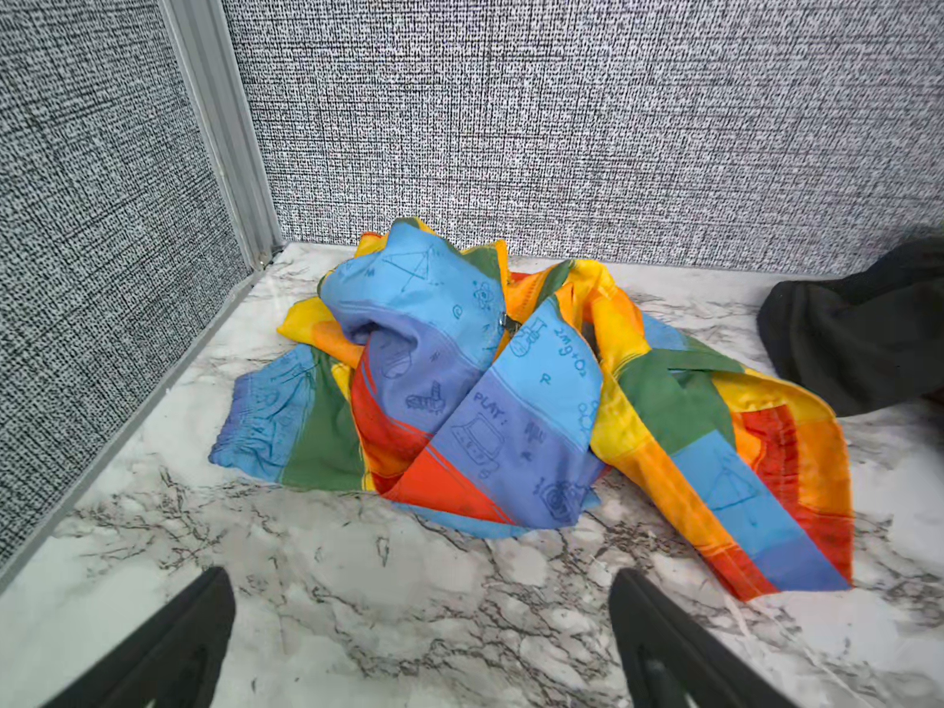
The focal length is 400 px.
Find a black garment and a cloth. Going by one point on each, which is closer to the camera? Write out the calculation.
Black garment: pixel (866, 337), depth ≈ 28.5 cm
Cloth: pixel (429, 409), depth ≈ 21.1 cm
Comparison: 21.1 < 28.5
Answer: cloth
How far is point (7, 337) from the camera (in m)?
0.274
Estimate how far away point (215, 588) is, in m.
0.089
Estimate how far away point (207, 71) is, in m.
0.418
